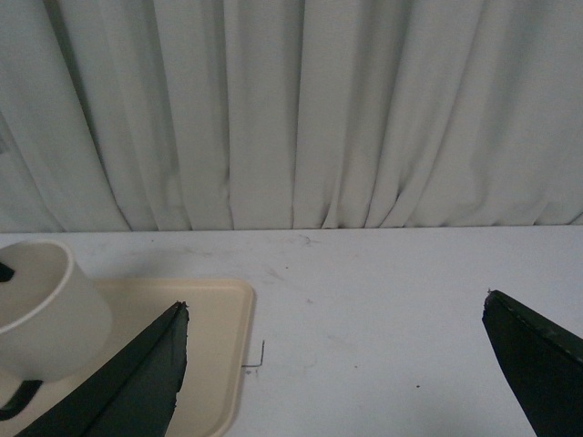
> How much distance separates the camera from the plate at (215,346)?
Around 40.6 centimetres
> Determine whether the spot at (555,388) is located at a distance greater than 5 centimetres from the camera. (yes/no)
Yes
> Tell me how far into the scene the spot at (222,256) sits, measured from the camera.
Around 55.2 centimetres
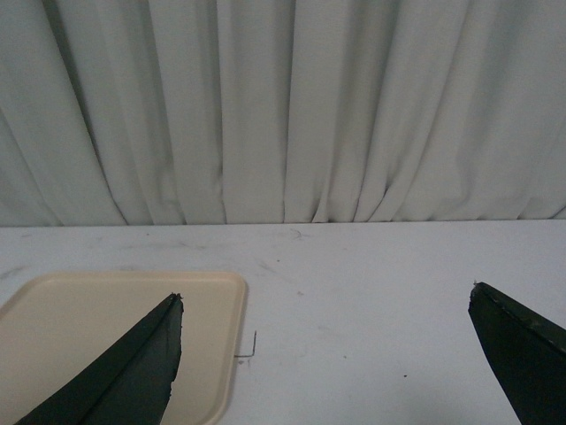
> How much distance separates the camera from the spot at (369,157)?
Around 52.5 centimetres
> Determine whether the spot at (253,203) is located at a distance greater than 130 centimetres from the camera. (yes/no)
No
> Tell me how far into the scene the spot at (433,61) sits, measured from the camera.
Around 43.8 centimetres
